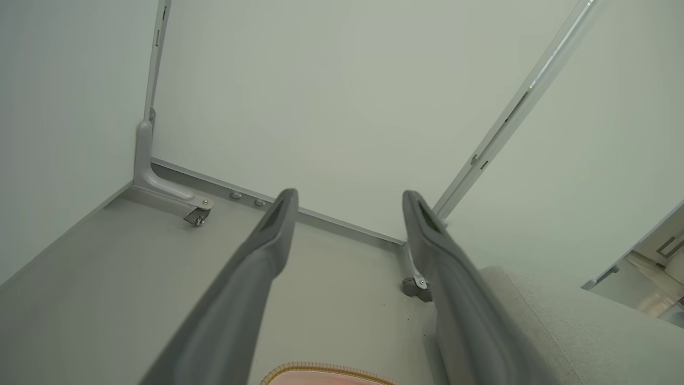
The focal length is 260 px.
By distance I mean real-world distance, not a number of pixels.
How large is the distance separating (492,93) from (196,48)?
830 mm

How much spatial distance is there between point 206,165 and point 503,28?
934 mm

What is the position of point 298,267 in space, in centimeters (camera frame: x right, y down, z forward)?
(-13.5, 25.7, 79.9)

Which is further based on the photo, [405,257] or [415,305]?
[405,257]

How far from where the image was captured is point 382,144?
82.3 centimetres

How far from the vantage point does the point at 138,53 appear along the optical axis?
0.507 m

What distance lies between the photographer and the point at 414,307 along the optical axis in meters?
0.868

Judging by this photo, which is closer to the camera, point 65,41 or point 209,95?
point 65,41

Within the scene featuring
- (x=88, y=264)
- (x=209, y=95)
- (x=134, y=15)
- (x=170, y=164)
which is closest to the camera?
(x=134, y=15)

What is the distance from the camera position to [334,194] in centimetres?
90.3

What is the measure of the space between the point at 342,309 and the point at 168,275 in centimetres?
45.8

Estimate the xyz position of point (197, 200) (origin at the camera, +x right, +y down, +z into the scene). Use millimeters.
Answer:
(-412, 48, 734)

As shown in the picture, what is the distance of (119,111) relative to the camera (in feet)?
1.703

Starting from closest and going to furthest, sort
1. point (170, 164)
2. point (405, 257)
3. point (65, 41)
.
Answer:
1. point (65, 41)
2. point (170, 164)
3. point (405, 257)

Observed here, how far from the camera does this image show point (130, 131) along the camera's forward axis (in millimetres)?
581

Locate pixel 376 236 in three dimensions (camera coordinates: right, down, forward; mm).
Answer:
(128, 204, 1003)

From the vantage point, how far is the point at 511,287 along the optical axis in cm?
60.1

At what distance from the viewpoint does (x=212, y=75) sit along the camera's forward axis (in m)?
0.685

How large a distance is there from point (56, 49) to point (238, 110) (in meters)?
0.417

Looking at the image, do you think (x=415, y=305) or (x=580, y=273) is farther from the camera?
(x=580, y=273)

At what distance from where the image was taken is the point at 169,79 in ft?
2.231

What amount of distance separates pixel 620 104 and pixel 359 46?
0.868 m

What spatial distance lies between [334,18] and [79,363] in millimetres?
870
